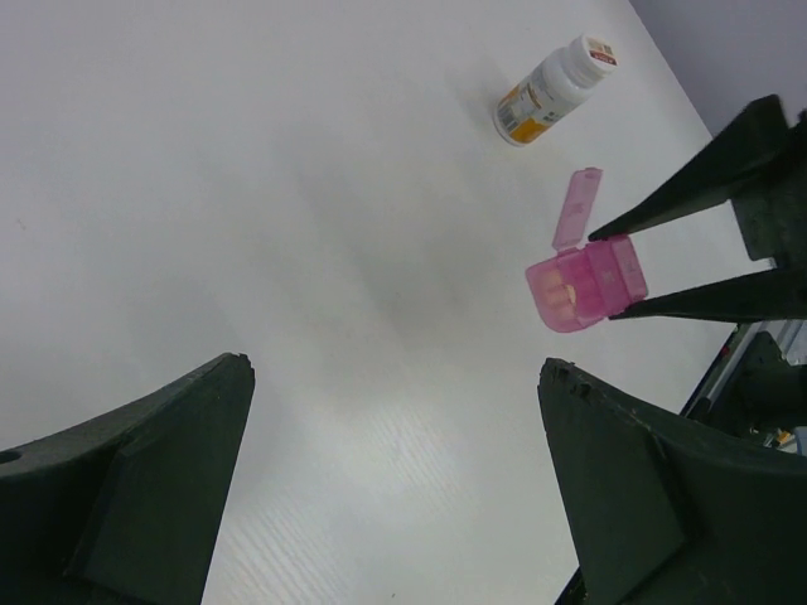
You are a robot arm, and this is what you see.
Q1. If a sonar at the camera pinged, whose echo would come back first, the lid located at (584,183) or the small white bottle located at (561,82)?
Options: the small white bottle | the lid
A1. the lid

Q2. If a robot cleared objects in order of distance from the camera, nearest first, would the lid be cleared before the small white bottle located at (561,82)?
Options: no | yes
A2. yes

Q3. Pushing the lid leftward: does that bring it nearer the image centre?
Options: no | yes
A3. yes

